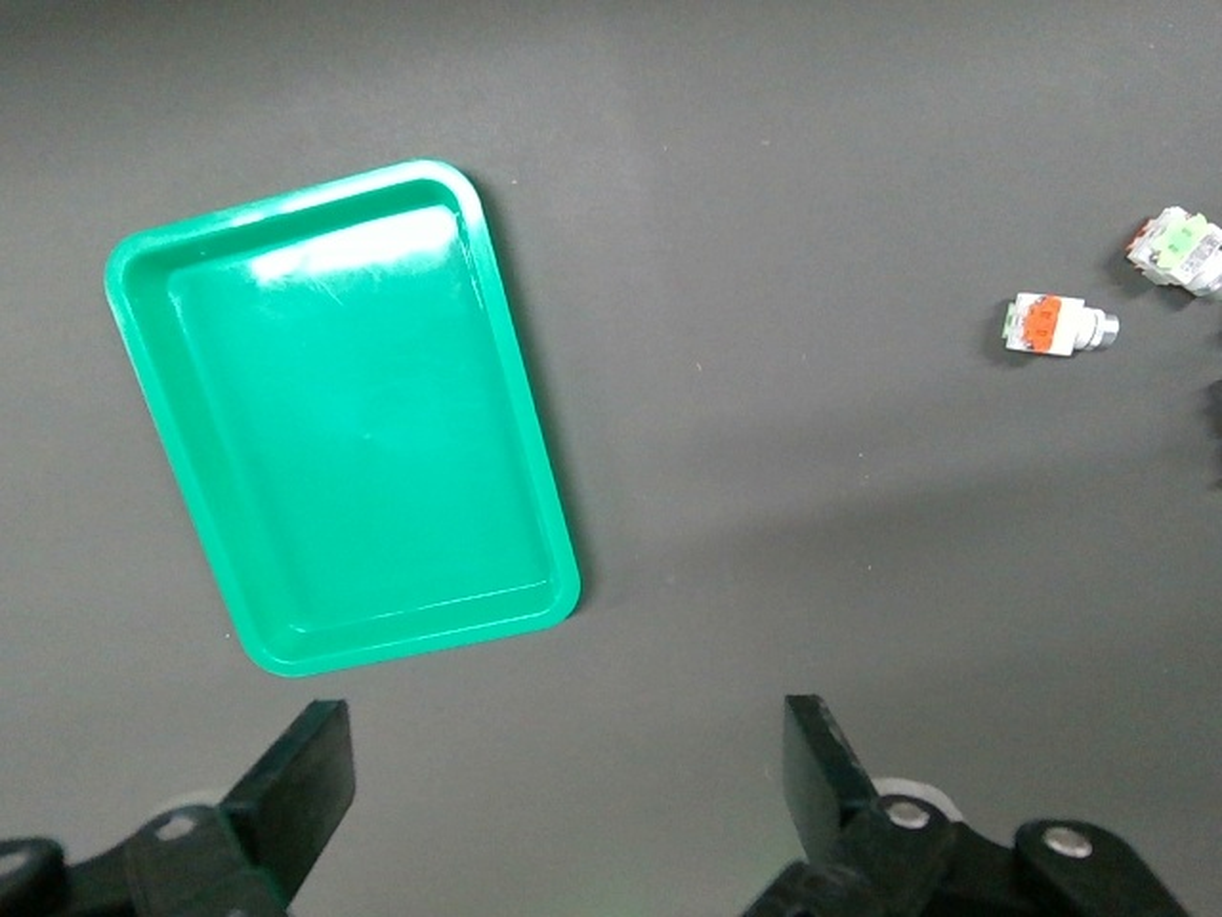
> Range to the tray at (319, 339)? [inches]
Looks like 21 inches.
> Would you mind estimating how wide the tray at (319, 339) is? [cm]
Roughly 26 centimetres.
